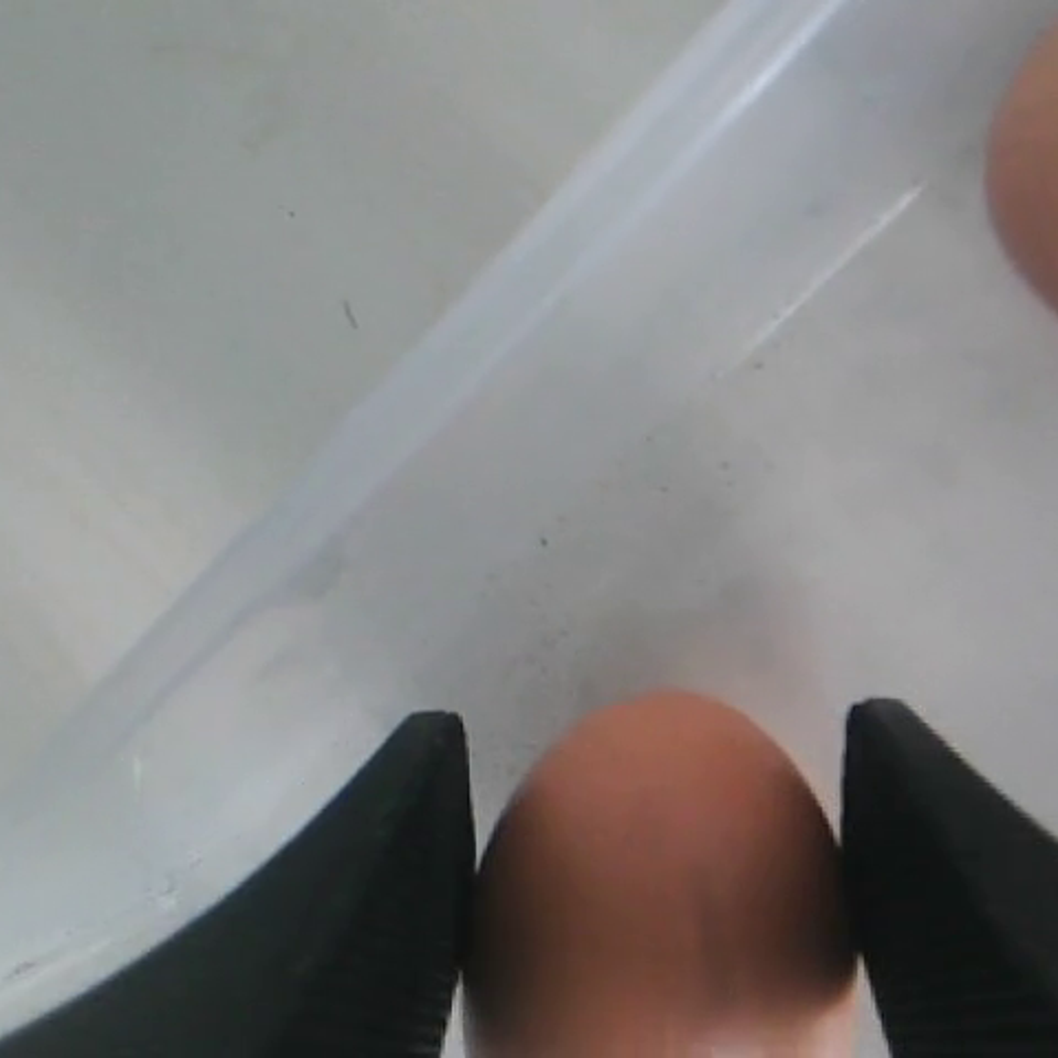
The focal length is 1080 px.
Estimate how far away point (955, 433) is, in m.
0.132
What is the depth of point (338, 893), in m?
0.081
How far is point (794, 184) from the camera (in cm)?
13.5
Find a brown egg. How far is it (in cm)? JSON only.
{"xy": [660, 913], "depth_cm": 9.8}
